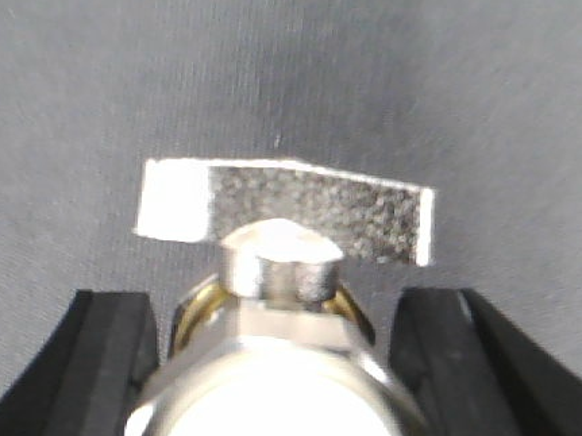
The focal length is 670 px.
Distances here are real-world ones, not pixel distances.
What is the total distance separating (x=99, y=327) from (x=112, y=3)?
0.196 meters

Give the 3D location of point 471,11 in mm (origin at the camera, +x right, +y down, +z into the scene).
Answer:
(73, -83, 267)

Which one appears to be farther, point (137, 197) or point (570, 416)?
point (137, 197)

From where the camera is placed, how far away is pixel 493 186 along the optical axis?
10.34 inches

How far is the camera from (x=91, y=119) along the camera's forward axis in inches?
10.21

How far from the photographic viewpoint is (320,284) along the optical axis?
0.344 feet

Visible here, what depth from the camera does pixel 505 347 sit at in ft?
0.310

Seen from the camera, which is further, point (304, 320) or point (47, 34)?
point (47, 34)

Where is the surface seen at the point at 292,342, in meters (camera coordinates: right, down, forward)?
(0.000, 0.016, 0.090)

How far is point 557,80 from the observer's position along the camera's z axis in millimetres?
266

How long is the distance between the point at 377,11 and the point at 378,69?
0.024m

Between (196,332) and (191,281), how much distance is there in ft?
0.525

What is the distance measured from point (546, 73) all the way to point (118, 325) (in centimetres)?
22.1

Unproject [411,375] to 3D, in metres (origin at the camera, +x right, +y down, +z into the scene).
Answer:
(0.017, 0.022, 0.099)

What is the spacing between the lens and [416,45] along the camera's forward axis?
26.6cm

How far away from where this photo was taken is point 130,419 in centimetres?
8.6

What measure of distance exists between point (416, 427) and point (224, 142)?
0.618ft

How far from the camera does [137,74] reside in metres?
0.261

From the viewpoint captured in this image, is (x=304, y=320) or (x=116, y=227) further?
(x=116, y=227)

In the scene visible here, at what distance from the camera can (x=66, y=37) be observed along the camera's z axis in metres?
0.261

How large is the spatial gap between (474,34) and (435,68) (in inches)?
0.84
